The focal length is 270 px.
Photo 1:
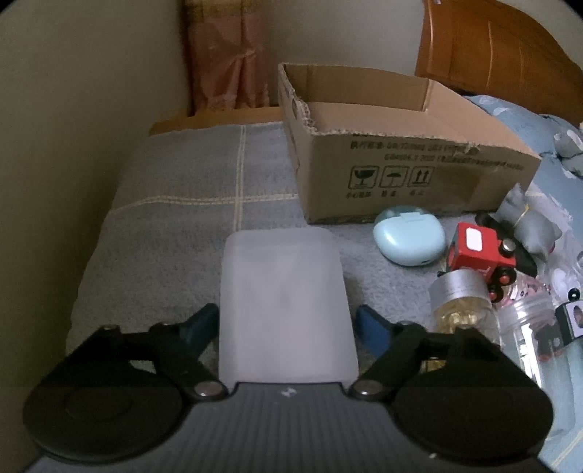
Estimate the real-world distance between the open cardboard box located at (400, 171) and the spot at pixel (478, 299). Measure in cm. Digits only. 10.1
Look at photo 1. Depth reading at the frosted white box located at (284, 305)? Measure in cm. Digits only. 12.0
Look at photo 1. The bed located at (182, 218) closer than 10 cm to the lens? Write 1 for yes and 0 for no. 0
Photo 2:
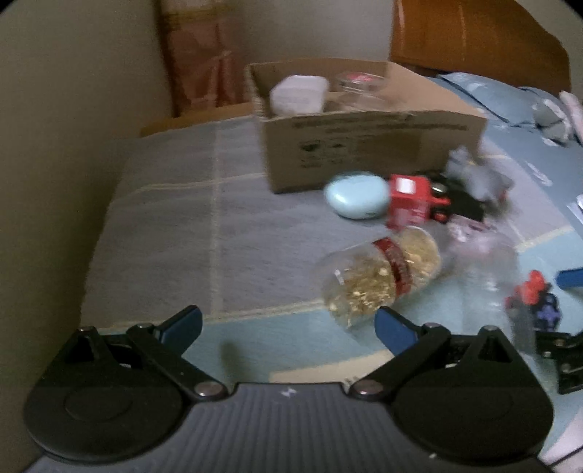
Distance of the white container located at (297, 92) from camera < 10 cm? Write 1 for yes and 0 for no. 0
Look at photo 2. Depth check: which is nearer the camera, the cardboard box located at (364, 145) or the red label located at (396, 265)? red label
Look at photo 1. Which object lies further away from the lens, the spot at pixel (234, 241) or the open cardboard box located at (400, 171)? open cardboard box located at (400, 171)
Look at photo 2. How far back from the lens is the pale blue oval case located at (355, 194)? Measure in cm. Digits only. 21.7
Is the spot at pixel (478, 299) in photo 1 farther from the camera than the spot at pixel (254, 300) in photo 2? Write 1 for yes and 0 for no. 0
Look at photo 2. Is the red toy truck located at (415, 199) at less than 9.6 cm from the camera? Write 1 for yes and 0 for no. 0
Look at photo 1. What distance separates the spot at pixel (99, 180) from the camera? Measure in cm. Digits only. 27.3
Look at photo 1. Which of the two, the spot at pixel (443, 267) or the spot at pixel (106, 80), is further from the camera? spot at pixel (106, 80)
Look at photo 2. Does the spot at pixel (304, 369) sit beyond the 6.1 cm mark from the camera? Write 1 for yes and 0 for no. 1
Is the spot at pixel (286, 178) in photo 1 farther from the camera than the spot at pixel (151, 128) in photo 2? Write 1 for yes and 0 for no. 0
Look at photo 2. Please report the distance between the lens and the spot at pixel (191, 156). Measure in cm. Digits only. 29.9
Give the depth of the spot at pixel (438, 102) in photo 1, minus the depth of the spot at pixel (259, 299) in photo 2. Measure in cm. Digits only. 15.0
